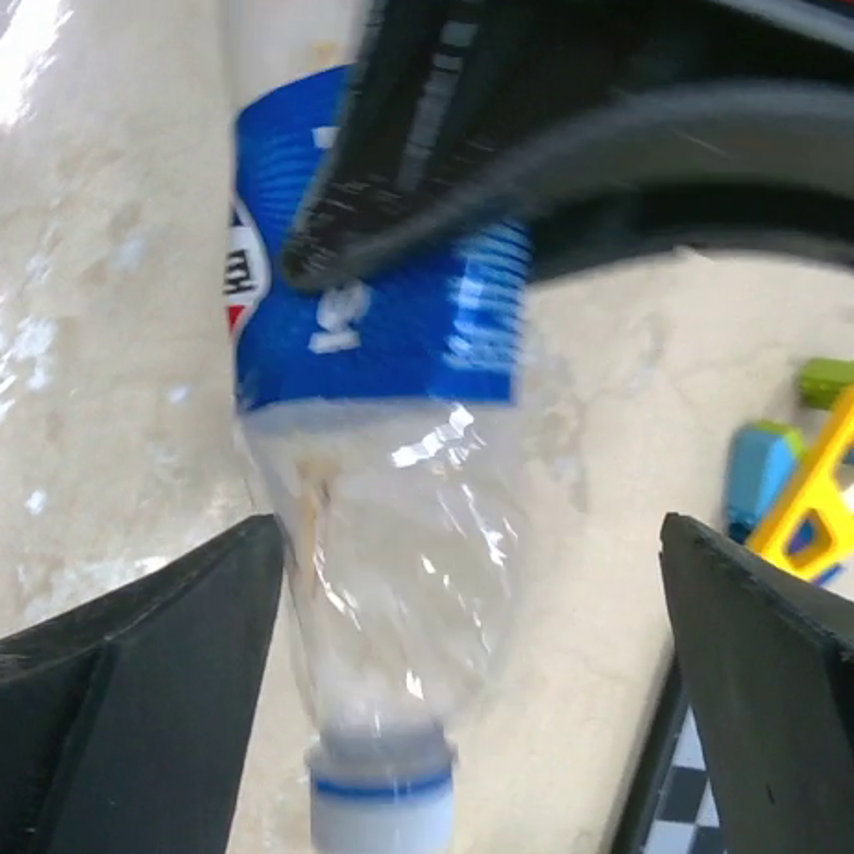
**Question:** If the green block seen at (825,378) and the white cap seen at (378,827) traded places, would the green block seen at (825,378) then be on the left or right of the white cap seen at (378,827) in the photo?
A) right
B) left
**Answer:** B

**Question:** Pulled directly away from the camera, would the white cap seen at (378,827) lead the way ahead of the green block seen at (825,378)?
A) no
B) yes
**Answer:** A

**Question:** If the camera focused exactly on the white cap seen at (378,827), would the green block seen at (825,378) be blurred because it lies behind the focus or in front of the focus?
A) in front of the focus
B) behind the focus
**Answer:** B

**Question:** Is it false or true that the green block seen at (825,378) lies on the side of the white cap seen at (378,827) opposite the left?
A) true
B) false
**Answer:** A

